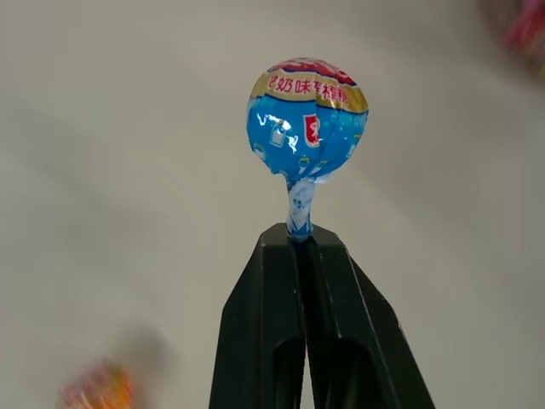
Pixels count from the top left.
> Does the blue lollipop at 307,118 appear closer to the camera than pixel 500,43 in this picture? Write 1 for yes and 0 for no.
1
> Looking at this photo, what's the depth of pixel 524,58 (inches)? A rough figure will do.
about 7 inches
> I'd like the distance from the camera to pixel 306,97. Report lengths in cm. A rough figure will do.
about 8 centimetres
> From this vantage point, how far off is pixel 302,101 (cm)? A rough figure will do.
about 8 centimetres
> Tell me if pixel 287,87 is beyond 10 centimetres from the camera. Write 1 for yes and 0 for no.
0
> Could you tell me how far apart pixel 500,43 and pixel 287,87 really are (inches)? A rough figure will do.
about 7 inches
